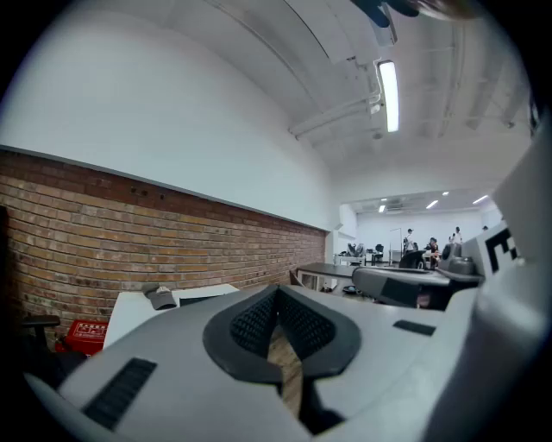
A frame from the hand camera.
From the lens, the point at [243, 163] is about 109.3 cm away.
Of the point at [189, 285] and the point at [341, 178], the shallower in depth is the point at [189, 285].
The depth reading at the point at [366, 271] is 11.8 cm.
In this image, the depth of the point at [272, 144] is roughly 144.4 cm.
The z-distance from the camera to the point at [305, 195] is 200.0 cm.
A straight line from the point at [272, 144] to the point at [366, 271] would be 165.4 cm long.
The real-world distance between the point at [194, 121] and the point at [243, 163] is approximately 53.0 cm.
